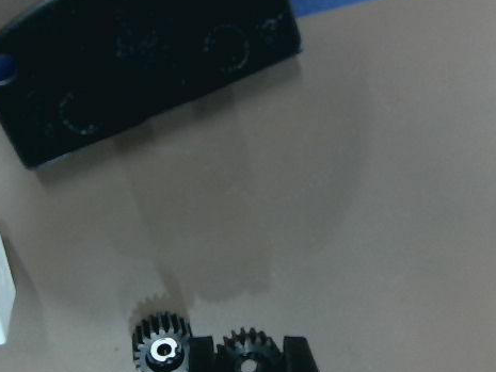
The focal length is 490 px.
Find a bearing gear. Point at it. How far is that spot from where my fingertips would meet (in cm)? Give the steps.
Where the fingertips would meet: pixel (248, 367), depth ≈ 16.0 cm
Bearing gear: pixel (251, 370), depth ≈ 15.1 cm
Ahead = object depth − fingertip depth = 15.1 − 16.0 = -0.9 cm
Right of the fingertips ≈ 0.0 cm
Down from the fingertips ≈ -0.3 cm
Distance = √(ahead² + right² + down²) = √((-0.9)² + 0.0² + (-0.3)²) = 0.9 cm
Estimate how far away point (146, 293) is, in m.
0.170
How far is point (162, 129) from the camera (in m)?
0.156
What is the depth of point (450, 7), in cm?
16.3
